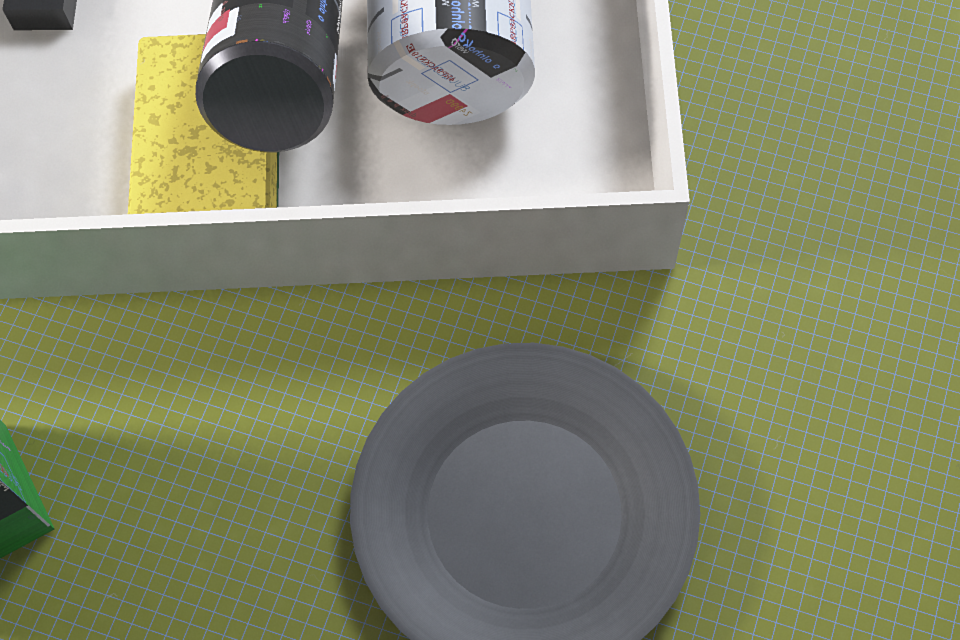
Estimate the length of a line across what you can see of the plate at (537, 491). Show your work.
Actual size ≈ 16.8 cm
Edges: (351, 491), (698, 491)
Apparent size = 698 − 351 = 347 px
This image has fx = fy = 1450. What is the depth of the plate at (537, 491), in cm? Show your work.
Depth = focal length × actual size ÷ apparent size = 1450 × 16.8 ÷ 347 = 70.2 cm
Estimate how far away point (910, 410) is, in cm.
73.1
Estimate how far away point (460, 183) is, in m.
0.786
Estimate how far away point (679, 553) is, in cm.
68.8
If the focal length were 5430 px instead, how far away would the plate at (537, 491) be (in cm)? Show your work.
Depth = focal length × actual size ÷ apparent size = 5430 × 16.8 ÷ 347 = 262.9 cm
